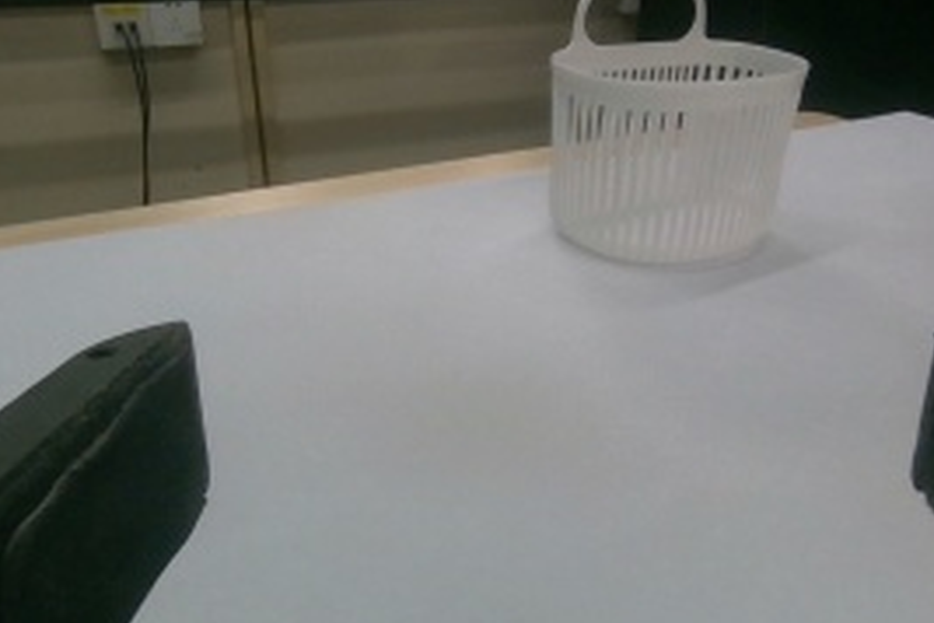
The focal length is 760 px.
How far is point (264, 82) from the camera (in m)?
1.480
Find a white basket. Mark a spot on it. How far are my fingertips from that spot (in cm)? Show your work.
Where the fingertips would meet: at (549, 351), depth ≈ 11.4 cm
White basket: at (676, 110), depth ≈ 34.2 cm
Forward = object depth − fingertip depth = 34.2 − 11.4 = 22.8 cm
Right of the fingertips ≈ 7.7 cm
Down from the fingertips ≈ -9.3 cm
Total distance = √(forward² + right² + down²) = √(22.8² + 7.7² + (-9.3)²) = 25.8 cm
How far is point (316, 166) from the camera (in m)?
1.612
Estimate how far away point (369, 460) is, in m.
0.256
